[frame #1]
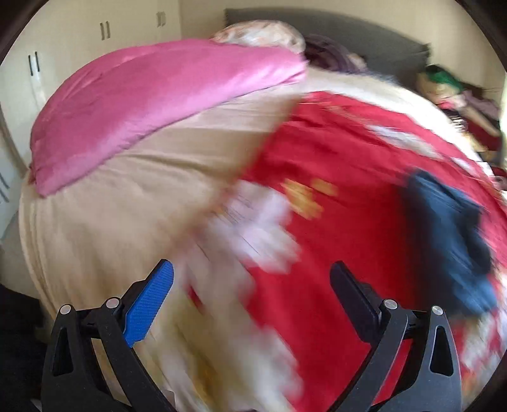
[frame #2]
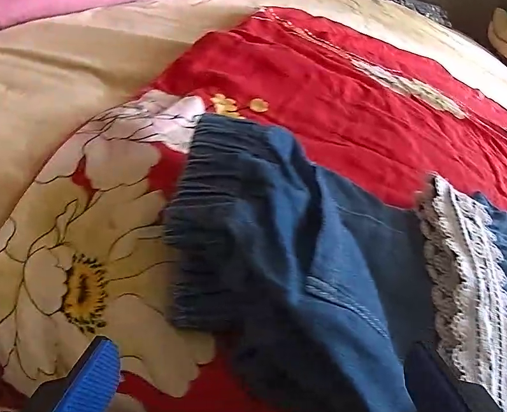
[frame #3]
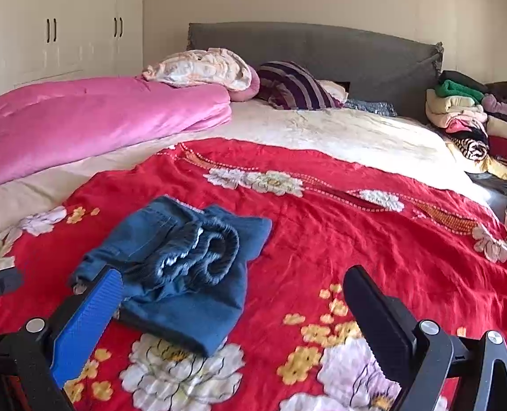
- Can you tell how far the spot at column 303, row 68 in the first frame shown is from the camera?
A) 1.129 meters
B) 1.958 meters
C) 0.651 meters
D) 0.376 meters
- C
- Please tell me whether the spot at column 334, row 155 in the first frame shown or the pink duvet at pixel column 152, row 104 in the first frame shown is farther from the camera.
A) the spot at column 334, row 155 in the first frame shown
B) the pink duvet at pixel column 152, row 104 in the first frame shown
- B
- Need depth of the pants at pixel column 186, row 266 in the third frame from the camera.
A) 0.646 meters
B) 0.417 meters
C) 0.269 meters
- C
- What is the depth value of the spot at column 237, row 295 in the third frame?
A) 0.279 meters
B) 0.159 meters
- A
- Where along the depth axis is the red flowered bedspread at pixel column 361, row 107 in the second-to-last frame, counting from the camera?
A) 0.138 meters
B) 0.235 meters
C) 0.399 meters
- C
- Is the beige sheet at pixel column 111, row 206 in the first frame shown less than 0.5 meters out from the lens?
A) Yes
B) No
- A
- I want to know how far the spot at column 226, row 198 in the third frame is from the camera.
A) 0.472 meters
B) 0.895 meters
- A
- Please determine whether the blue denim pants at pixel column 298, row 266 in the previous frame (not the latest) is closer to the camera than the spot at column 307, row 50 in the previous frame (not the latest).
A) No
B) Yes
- B
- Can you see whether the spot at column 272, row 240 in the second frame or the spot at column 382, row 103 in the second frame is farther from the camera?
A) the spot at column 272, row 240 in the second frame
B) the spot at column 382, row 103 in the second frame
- B
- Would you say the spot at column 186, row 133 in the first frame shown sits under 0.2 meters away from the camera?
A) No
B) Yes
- A
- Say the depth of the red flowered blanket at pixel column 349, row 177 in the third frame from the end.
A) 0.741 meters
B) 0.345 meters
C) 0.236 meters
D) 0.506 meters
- C
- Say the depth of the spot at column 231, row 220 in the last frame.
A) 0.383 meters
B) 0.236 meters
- A
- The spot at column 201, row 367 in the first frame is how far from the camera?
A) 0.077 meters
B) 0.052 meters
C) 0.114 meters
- C
